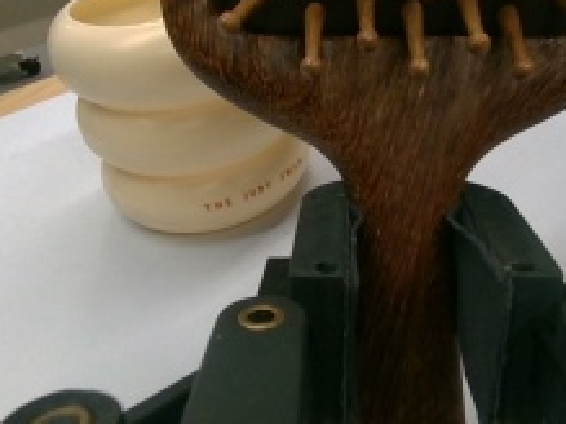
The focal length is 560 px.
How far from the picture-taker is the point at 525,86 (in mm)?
81

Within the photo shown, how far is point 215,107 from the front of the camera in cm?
22.8

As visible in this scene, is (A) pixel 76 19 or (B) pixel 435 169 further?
(A) pixel 76 19

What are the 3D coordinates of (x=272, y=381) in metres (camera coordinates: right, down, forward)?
(-0.001, 0.018, 0.061)

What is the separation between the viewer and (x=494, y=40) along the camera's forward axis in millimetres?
80

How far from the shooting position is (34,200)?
0.32 m

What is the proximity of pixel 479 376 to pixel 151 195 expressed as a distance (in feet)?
0.64

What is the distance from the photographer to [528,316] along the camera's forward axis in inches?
2.82

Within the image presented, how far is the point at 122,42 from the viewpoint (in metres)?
0.21

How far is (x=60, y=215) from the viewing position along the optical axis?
30.1 centimetres

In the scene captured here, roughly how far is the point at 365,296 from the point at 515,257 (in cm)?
2.5

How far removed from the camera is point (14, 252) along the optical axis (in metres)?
0.28

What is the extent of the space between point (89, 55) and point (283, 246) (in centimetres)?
11.0

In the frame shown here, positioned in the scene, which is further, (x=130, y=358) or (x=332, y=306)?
(x=130, y=358)

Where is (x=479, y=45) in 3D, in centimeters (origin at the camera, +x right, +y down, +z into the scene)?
(2.7, -2.3, 7.4)

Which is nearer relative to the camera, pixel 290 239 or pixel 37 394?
pixel 37 394

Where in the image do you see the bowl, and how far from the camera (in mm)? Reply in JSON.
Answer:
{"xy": [158, 107], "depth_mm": 225}
